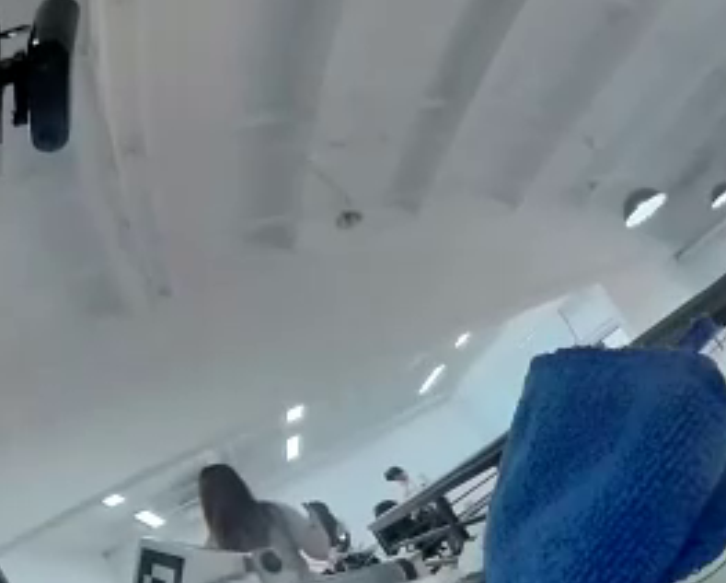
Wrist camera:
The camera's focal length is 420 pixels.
Distance from camera: which is greater, the cloth at [594, 559] or the point at [426, 145]?
(A) the point at [426, 145]
(B) the cloth at [594, 559]
(A)
I want to know how far the point at [305, 78] is from the camera.
(A) 10 ft
(B) 22 ft
(A)
the depth at the point at [650, 131]?
(A) 15 ft
(B) 8 ft
(C) 5 ft
(A)
Determine the additional camera distance of the point at [713, 125] over the point at [186, 258].
(A) 3 ft
(B) 5 ft
(C) 2 ft
(D) 7 ft
(C)
